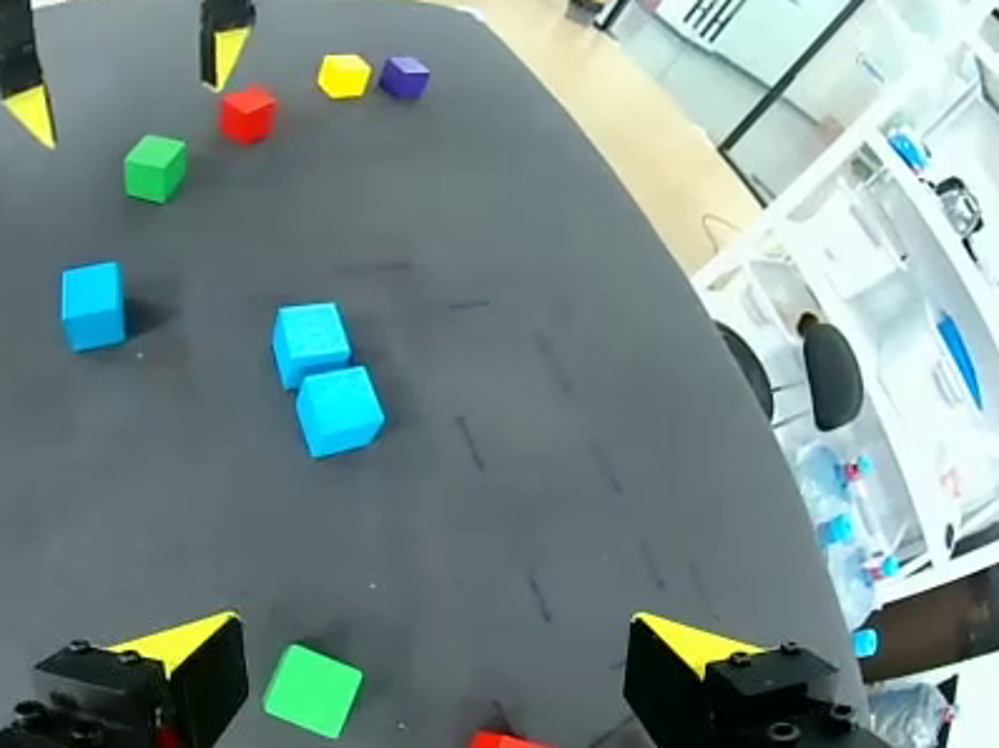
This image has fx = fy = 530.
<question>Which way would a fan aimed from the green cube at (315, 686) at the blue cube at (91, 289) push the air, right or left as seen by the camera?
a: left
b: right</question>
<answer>a: left</answer>
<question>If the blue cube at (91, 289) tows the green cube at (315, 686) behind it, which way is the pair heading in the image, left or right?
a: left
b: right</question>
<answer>a: left</answer>
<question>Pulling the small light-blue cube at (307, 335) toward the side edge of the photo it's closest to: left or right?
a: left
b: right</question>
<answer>a: left</answer>
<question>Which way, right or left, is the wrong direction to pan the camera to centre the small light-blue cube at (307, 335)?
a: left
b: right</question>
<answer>b: right</answer>
